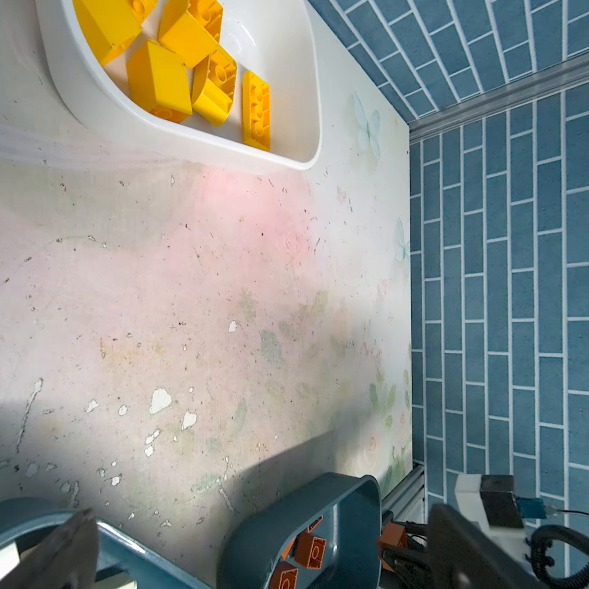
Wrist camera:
Q: How far apart sideways are the gripper tips and the white container at <266, 27>, and in what direction?
A: right: 0.009 m
Q: How far ahead of the fingertips, along the gripper's axis, is the white container at <266, 27>?
A: 0.372 m
